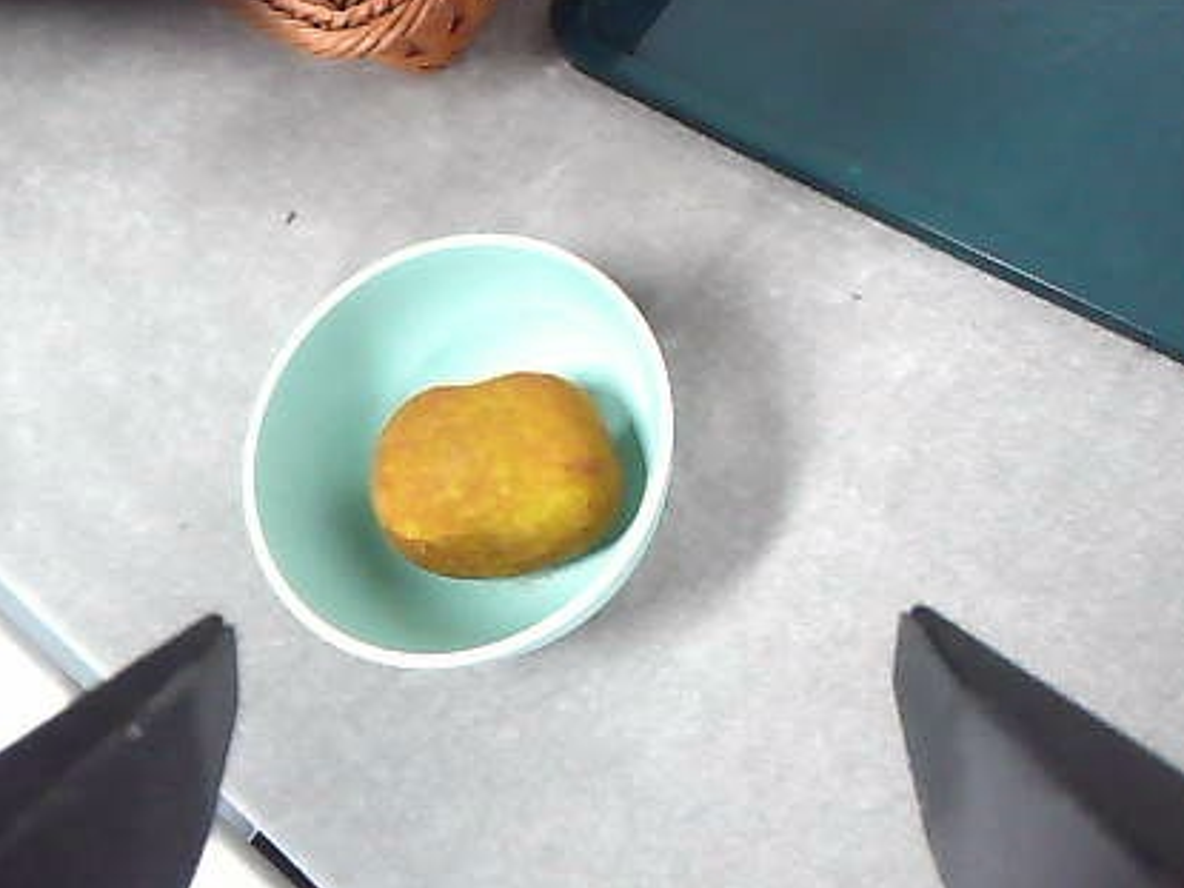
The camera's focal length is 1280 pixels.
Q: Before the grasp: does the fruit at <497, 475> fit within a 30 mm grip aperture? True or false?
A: false
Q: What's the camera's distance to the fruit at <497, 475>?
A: ~34.5 cm
